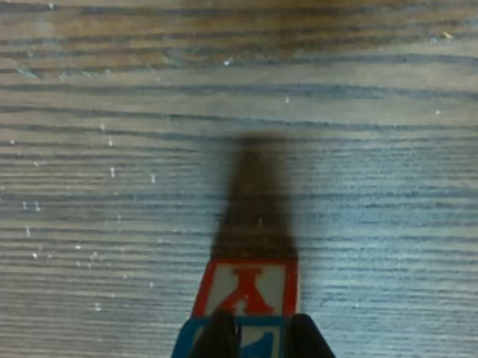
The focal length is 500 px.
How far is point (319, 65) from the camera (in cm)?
13.3
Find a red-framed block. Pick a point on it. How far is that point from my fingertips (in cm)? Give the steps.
Where the fingertips would meet: pixel (273, 338), depth ~ 9.5 cm
Red-framed block: pixel (250, 286), depth ~ 15.1 cm
Forward = object depth - fingertip depth = 15.1 - 9.5 = 5.6 cm
Right of the fingertips ~ -0.7 cm
Down from the fingertips ~ 0.5 cm
Straight-line distance = sqrt(forward**2 + right**2 + down**2) = sqrt(5.6**2 + (-0.7)**2 + 0.5**2) = 5.7 cm
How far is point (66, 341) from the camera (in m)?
0.190
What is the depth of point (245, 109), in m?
0.141
